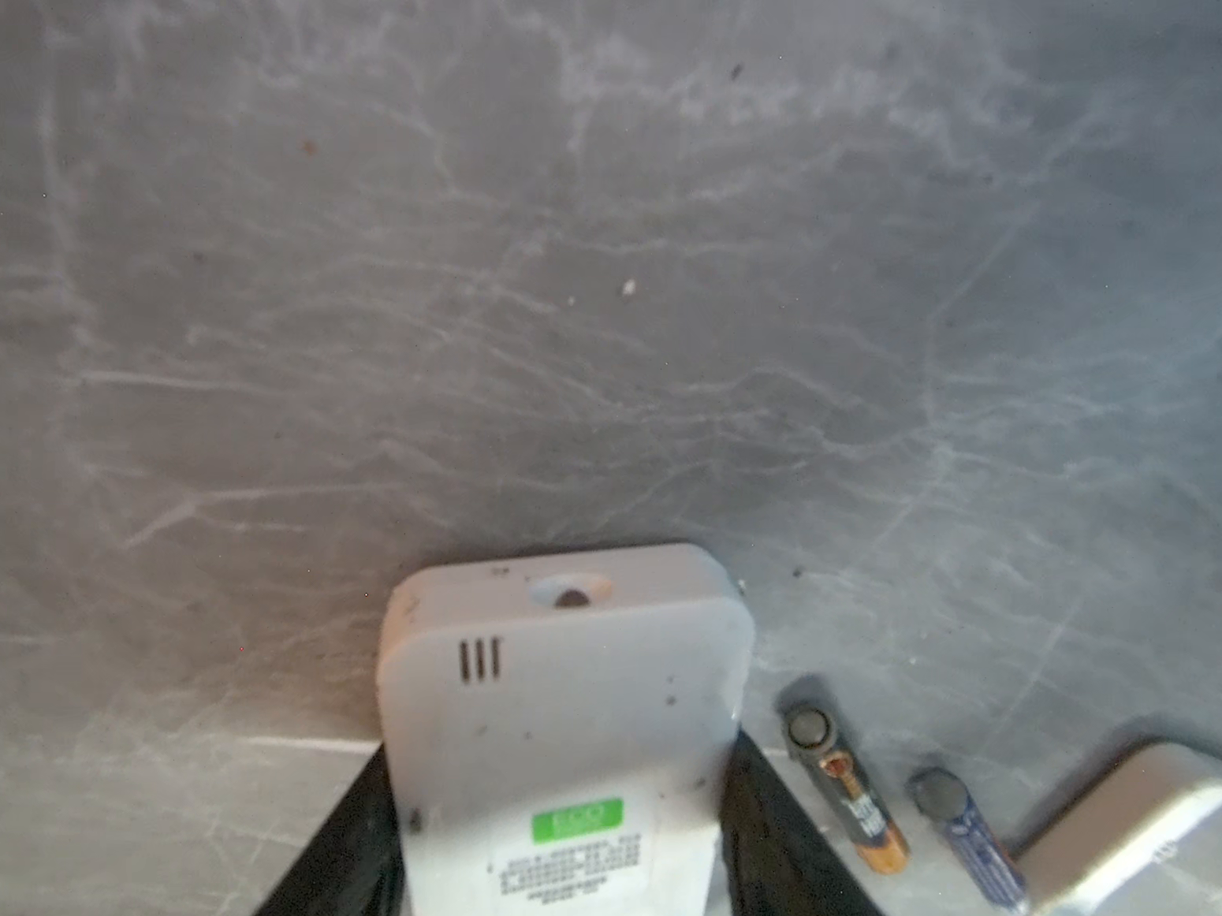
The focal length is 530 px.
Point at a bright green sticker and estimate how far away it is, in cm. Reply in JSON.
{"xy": [576, 818], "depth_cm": 8.5}
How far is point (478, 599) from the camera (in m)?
0.07
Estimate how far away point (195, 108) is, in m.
0.06
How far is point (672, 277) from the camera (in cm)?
7.4
